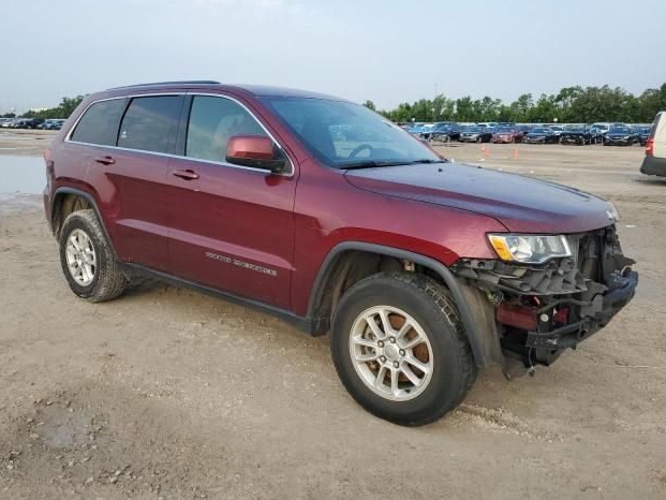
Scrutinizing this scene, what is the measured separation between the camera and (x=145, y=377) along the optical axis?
3785mm

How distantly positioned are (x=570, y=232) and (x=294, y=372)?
6.35 feet

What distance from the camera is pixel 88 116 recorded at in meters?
5.25

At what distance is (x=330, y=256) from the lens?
11.1ft

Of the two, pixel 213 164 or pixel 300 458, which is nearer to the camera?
pixel 300 458

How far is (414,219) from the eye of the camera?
3063mm

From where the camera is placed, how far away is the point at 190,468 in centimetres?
283

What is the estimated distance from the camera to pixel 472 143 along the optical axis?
47.6m

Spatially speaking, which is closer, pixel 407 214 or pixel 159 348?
pixel 407 214

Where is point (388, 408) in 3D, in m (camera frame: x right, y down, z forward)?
(0.30, 0.86, 3.25)

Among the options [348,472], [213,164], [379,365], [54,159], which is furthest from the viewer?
[54,159]

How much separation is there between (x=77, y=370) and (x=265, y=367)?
1.21 meters

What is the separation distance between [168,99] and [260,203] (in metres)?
1.41

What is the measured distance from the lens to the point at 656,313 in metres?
5.20

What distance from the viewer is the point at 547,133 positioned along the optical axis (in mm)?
46438

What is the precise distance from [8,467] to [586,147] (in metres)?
43.0

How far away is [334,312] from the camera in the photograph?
348 centimetres

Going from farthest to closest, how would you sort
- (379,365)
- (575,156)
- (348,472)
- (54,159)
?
1. (575,156)
2. (54,159)
3. (379,365)
4. (348,472)

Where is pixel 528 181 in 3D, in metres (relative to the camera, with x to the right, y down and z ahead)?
(1.25, -0.44, 3.83)

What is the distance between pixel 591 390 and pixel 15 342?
3.96 meters

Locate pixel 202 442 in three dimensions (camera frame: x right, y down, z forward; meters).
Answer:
(-0.67, 0.99, 3.05)

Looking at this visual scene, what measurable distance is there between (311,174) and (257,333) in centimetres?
159
